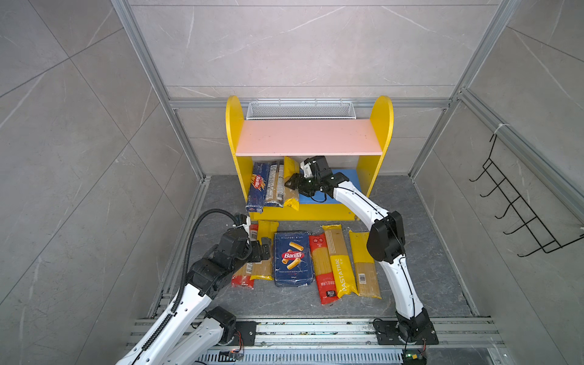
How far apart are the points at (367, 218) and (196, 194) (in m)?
0.950
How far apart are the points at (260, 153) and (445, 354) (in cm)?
88.5
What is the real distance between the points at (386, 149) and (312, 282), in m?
0.556
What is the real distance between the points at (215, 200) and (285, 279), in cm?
56.4
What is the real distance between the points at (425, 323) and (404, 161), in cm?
81.2
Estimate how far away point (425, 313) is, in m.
0.658
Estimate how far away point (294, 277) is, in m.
0.812
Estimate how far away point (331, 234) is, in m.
0.964
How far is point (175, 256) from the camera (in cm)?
98.3
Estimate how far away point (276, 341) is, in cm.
74.3
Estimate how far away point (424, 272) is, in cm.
88.9
